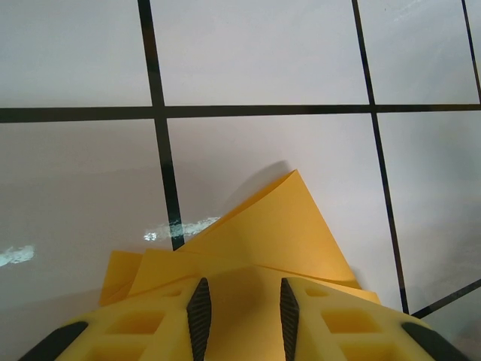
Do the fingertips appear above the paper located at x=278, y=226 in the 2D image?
no
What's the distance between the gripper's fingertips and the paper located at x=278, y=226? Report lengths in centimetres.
2.6
